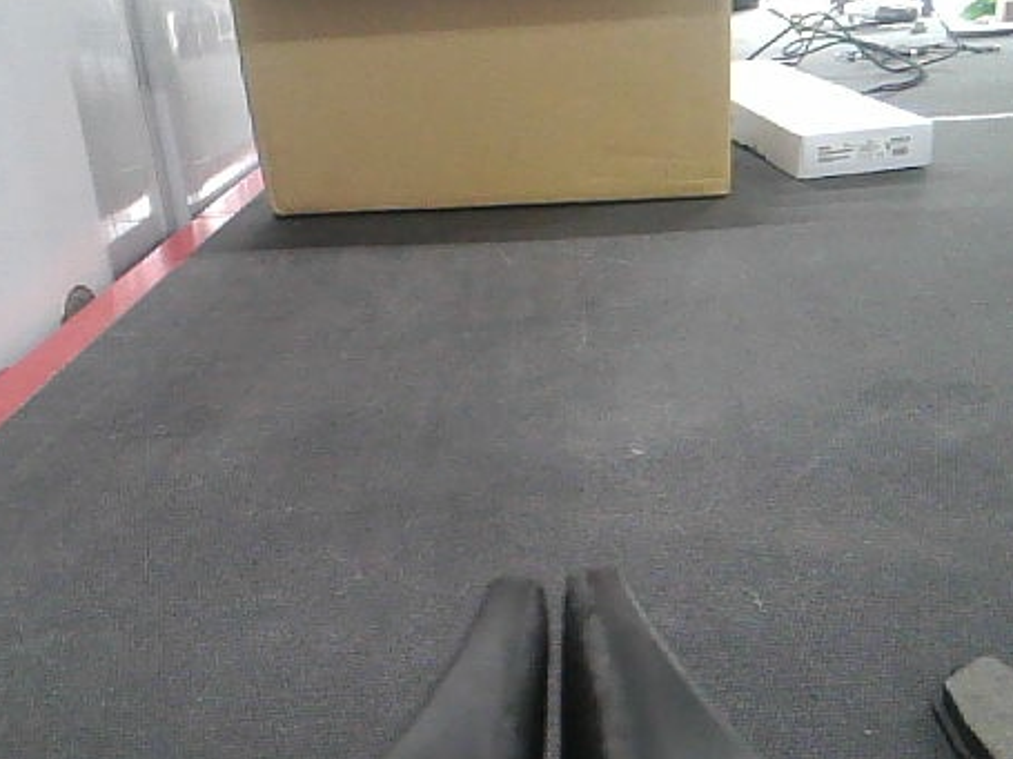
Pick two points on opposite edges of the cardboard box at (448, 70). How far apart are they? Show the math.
Real size ≈ 45.6 cm
Edges: (246, 79), (729, 58)
Size in pixels = √((729 − 246)² + (79 − 58)²) = 483 px
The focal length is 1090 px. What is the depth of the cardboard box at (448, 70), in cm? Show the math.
Distance = focal length × real size / size in pixels = 1090 × 45.6 / 483 = 102.9 cm
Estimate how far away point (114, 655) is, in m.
0.432
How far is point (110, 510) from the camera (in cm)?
54.5
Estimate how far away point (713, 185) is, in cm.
107.2
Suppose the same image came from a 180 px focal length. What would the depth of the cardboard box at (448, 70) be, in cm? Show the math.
Distance = focal length × real size / size in pixels = 180 × 45.6 / 483 = 17.0 cm
